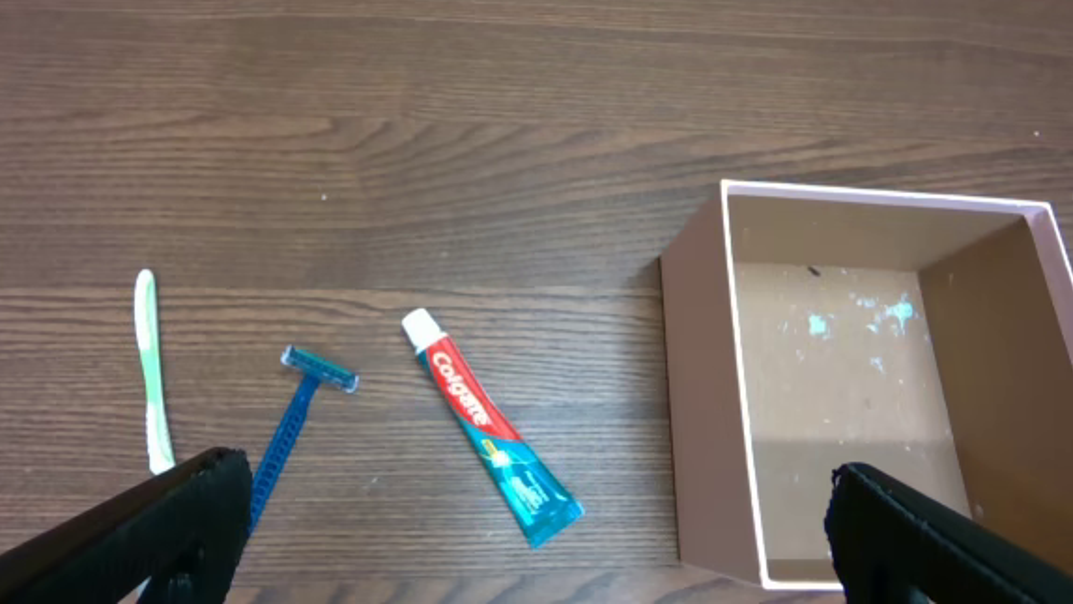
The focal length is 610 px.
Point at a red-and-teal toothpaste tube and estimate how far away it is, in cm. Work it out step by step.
Position in the image: (544, 507)
Edge pixels: (433, 319), (558, 529)
Apparent size = √((558 − 433)² + (529 − 319)²) = 244 px
Real size ≈ 13.3 cm
Distance from the camera = focal length × real size ÷ apparent size = 610 × 13.3 ÷ 244 = 33.2 cm
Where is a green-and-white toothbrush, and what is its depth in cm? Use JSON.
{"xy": [146, 285], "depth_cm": 34.7}
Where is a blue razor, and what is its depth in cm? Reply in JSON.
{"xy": [320, 371], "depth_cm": 33.0}
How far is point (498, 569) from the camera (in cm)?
32.1
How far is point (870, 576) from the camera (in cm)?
8.4
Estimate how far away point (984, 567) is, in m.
0.063
